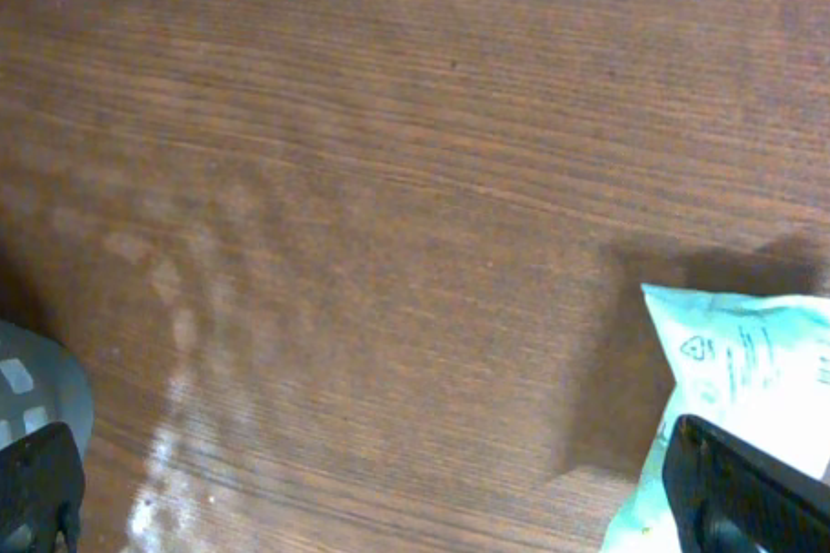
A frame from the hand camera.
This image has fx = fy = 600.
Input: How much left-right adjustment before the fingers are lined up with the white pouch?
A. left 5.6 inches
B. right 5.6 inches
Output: B. right 5.6 inches
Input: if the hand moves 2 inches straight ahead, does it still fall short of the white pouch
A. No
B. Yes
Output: B. Yes
